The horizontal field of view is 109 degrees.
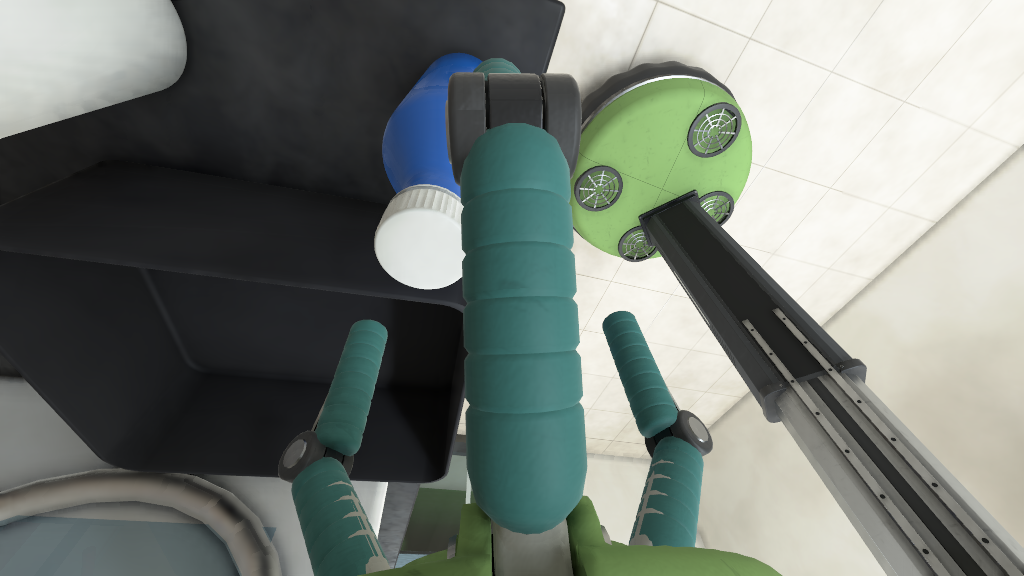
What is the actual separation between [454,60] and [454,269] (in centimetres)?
19.7

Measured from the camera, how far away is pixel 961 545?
42.3 cm

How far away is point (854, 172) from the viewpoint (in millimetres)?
1325

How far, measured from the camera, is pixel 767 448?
1972 millimetres

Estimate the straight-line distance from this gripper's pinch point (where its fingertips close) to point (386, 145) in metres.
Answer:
0.099

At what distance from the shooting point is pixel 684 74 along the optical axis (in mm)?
969

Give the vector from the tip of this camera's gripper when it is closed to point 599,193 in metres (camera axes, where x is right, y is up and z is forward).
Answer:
(0.258, 0.266, 0.938)

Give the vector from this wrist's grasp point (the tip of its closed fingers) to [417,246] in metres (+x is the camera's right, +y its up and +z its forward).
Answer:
(-0.027, 0.007, -0.003)

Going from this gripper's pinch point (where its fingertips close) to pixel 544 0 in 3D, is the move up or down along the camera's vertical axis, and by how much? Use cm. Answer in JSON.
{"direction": "up", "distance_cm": 20.9}

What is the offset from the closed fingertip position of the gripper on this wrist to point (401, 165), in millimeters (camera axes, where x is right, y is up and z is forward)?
(-43, 47, 32)

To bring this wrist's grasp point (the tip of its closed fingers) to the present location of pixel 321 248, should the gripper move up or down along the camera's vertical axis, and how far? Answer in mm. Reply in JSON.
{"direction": "up", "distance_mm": 24}

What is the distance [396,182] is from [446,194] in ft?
0.155

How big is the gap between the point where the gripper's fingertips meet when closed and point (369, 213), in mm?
259

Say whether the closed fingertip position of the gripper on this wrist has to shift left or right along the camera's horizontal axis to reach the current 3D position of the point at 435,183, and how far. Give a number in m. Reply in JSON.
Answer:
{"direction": "left", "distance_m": 0.024}

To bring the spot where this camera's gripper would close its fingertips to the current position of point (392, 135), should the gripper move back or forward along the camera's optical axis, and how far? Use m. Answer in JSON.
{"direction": "forward", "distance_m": 0.046}

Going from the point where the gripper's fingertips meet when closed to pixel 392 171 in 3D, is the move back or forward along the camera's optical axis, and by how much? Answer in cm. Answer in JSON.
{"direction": "forward", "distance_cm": 4.2}

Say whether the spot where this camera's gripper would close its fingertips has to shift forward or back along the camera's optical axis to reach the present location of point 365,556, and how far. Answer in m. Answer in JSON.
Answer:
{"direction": "back", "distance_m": 0.051}

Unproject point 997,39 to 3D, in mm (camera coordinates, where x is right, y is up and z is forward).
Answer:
(1425, 729, 1086)

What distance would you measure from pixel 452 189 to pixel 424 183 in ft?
0.035

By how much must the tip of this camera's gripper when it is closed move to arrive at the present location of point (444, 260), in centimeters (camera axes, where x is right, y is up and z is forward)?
(-1.9, 0.3, 0.1)
